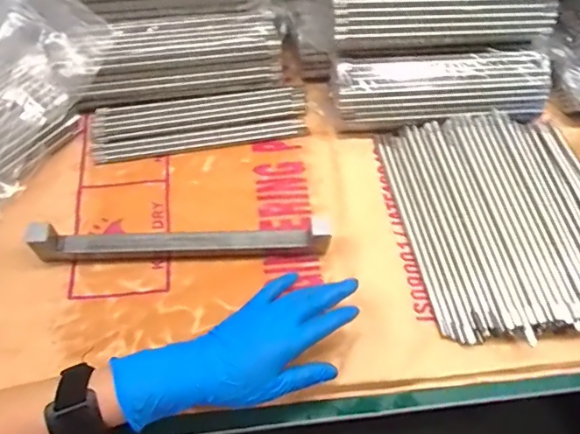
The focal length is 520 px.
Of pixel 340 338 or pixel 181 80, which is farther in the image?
pixel 181 80

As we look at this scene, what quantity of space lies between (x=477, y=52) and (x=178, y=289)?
406mm

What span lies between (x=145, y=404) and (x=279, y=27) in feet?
1.362

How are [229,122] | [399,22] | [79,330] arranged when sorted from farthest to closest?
[229,122], [399,22], [79,330]

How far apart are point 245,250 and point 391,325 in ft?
0.511

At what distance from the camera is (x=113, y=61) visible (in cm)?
52.9

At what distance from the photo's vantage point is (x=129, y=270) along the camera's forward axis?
502 mm

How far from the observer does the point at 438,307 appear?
19.64 inches

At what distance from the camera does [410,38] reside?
0.542 metres

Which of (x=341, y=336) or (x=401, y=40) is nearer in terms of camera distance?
(x=341, y=336)

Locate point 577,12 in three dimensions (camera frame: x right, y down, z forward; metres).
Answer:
(0.317, -0.226, 0.571)

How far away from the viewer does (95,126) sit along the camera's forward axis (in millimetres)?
564

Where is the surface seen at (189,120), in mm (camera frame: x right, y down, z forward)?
(-113, -109, 585)

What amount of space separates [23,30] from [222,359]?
341 millimetres

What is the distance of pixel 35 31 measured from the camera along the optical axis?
462 mm

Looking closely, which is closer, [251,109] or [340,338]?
[340,338]

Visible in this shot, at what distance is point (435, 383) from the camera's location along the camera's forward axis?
463 millimetres

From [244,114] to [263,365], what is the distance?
11.91 inches

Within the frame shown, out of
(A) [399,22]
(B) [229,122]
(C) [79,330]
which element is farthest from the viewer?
(B) [229,122]

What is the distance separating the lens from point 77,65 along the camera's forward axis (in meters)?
0.502

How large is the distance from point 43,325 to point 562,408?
125.3 cm

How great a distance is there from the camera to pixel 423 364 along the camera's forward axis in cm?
47.0

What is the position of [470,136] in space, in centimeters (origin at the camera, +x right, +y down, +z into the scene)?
(19.7, -8.9, 56.7)
